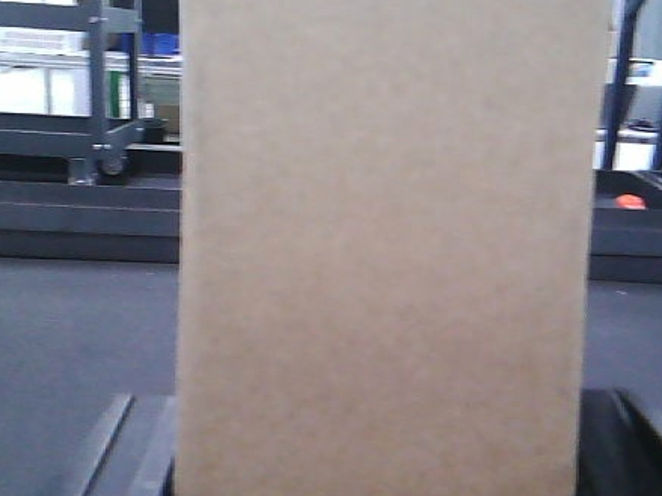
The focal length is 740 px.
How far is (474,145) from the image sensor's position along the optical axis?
0.089 metres

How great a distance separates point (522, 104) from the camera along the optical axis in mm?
89

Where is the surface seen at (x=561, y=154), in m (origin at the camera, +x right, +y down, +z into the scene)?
(0.028, -0.011, 0.090)

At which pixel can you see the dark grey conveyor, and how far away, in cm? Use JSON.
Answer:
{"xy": [3, 355], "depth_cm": 80.1}

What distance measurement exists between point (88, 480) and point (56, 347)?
785 millimetres

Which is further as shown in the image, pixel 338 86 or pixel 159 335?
pixel 159 335

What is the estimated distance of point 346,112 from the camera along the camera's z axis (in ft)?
0.295

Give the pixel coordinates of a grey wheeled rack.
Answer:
(94, 36)

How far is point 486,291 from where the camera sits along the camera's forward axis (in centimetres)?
9.1

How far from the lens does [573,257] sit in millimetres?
91

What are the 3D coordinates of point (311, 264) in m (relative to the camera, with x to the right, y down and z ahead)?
(-0.002, 0.002, 0.092)

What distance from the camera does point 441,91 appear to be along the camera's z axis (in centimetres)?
8.9

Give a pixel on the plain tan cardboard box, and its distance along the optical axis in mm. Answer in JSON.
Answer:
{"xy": [382, 248], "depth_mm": 91}

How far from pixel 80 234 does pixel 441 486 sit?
108.1 centimetres

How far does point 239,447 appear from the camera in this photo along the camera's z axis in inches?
3.67

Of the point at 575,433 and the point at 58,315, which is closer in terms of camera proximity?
the point at 575,433

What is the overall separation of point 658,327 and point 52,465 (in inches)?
27.79

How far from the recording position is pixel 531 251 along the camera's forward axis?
0.091m

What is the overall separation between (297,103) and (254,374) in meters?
0.034

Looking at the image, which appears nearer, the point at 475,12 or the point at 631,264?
the point at 475,12
